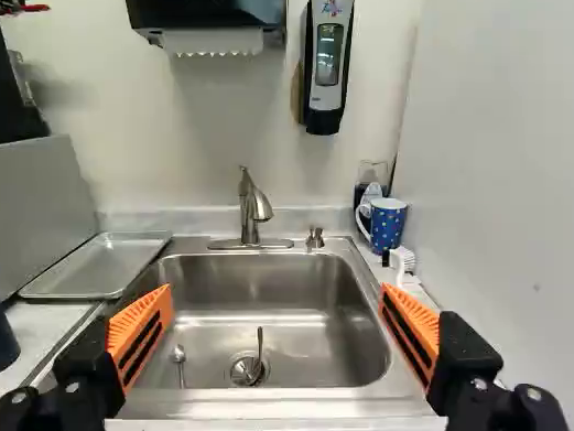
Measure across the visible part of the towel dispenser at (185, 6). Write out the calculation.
True size ~ 28.9 cm
Endpoints: (126, 6), (284, 6)
Apparent size = 284 - 126 = 158 px
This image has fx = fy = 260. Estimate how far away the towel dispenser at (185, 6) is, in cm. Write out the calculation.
Depth = focal length * true size / apparent size = 260 * 28.9 / 158 = 47.6 cm
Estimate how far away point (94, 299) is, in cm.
57.2
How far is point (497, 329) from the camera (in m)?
0.398
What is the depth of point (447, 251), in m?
0.520
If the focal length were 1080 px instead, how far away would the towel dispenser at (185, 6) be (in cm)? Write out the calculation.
Depth = focal length * true size / apparent size = 1080 * 28.9 / 158 = 197.5 cm
